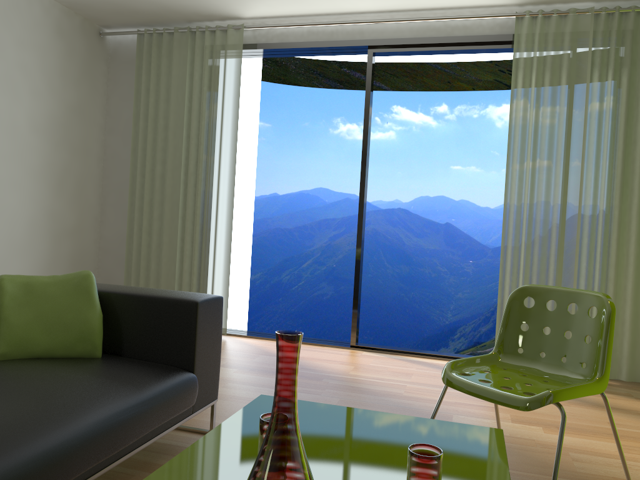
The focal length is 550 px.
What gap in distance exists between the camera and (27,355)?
2.10 m

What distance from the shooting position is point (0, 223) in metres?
4.02

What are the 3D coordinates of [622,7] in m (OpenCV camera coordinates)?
(2.14, -1.64, 3.91)

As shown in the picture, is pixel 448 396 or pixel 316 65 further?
pixel 316 65

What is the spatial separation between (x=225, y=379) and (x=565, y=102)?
2975mm

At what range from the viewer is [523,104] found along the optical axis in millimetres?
3978

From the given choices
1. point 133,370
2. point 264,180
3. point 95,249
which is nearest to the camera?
point 133,370

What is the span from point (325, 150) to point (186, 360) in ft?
28.5

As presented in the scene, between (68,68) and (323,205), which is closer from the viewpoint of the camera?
(68,68)

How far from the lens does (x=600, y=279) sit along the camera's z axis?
3830 millimetres

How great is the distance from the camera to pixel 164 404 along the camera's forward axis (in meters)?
1.97

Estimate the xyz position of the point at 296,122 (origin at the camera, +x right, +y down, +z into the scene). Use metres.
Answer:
(-0.45, -2.24, 10.58)

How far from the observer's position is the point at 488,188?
10089 millimetres

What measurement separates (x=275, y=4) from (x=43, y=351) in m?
3.13

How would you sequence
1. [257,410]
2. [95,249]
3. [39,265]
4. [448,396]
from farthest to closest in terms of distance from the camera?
[95,249], [39,265], [448,396], [257,410]

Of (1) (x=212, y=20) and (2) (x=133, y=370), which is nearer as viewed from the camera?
(2) (x=133, y=370)

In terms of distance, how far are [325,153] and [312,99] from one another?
1.07 meters

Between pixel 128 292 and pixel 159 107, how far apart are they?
2.84m

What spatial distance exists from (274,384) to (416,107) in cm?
815

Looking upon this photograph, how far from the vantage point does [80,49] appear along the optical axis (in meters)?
4.71

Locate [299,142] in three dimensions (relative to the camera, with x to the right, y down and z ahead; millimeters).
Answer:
(-388, -1870, 10595)

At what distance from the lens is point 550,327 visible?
2265mm

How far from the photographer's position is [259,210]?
34.2 ft
